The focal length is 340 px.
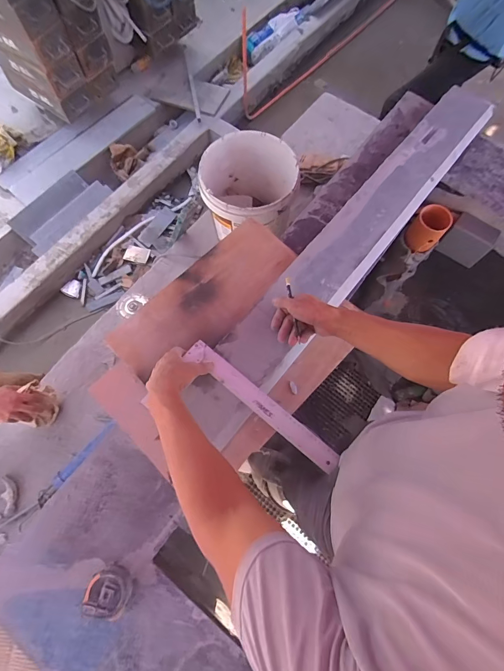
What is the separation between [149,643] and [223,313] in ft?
2.010

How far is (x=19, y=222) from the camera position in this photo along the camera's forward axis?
2161mm

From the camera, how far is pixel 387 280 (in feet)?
3.747

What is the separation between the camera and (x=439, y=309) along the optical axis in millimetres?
1394

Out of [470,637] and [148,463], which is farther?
[148,463]

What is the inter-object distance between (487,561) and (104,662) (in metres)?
0.697

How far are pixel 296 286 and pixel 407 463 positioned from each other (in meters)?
0.508

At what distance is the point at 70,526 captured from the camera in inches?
24.59

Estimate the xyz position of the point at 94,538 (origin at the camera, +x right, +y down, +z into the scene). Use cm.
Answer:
(-28.8, 37.1, 62.3)

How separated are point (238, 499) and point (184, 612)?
1.259ft

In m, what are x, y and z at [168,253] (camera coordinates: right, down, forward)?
(-0.325, -0.318, 1.338)

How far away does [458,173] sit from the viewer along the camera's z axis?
3.031 ft

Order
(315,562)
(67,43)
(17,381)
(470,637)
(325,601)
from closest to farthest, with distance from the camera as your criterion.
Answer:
(470,637)
(325,601)
(315,562)
(17,381)
(67,43)

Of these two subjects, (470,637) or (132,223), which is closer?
(470,637)

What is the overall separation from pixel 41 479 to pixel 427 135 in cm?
151.3

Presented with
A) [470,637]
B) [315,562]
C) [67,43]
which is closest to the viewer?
[470,637]

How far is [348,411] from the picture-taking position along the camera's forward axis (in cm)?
191.4

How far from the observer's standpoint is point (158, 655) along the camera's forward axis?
0.570 meters

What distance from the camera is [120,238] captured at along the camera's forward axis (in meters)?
2.269

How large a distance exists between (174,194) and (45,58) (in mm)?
961

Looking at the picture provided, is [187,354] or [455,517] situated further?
[187,354]

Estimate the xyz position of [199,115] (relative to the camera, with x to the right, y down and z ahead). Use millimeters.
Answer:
(-370, -1539, 2431)

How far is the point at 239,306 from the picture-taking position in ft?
2.515
